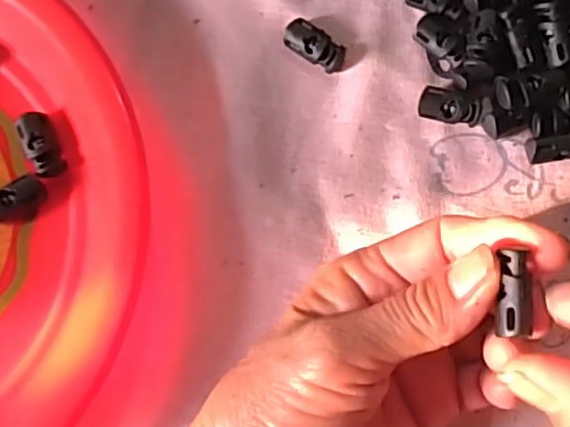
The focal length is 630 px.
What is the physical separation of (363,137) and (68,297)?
0.467 feet

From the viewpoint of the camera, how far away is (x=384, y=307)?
7.79 inches

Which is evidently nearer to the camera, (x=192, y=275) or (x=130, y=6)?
(x=192, y=275)

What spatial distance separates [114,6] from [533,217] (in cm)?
20.9

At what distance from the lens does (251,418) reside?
199 millimetres

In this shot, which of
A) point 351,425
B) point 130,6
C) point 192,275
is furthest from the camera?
point 130,6

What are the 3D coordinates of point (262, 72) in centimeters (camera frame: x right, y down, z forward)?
(-0.9, -6.2, 28.8)

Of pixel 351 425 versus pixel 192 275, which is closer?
pixel 351 425

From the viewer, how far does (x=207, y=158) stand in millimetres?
277

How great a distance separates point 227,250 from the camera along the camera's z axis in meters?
0.271

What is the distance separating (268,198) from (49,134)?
9.7 cm

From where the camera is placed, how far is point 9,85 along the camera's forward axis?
295mm

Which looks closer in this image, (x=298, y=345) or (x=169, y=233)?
(x=298, y=345)

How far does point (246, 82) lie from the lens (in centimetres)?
28.6

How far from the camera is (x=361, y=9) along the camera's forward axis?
29.3 cm

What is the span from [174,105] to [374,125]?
0.088m

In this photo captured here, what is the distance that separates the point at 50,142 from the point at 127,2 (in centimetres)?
7.3

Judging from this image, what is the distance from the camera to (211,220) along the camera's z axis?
273 millimetres

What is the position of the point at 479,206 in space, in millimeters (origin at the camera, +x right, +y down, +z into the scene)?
(86, -3, 272)

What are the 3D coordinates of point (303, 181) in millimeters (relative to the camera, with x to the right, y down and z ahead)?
(9, -14, 278)

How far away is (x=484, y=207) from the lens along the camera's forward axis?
0.893 feet

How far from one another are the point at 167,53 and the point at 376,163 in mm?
105

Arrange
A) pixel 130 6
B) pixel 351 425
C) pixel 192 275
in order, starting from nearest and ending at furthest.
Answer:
pixel 351 425
pixel 192 275
pixel 130 6
